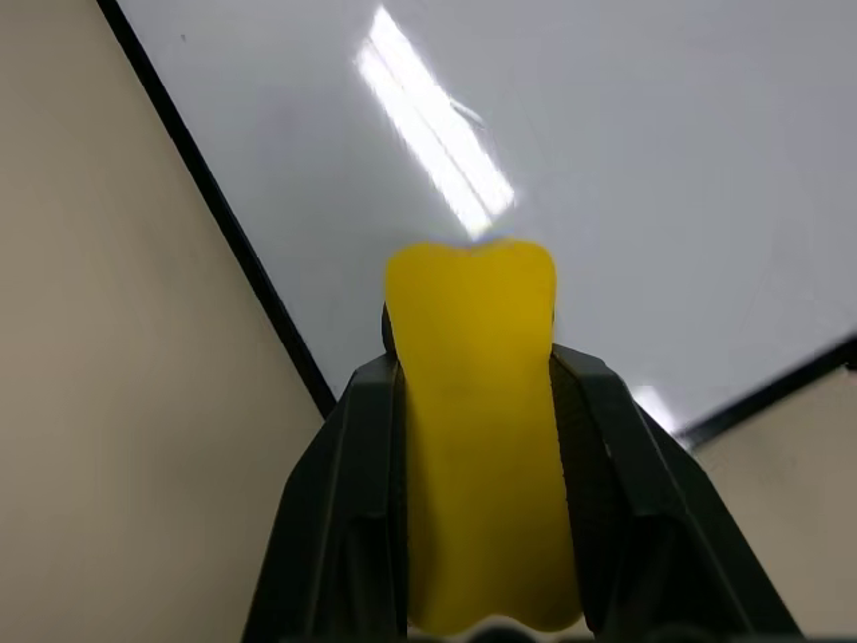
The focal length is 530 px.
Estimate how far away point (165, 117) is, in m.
0.133
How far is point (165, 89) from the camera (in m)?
0.132
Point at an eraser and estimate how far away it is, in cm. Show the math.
Location: (476, 401)
Edges: (468, 250), (496, 614)
Apparent span = √((496 − 468)² + (614 − 250)²) = 365 px
True span ≈ 6.0 cm
Depth = focal length × true span ÷ apparent span = 530 × 6.0 ÷ 365 = 8.7 cm
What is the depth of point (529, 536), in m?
0.082
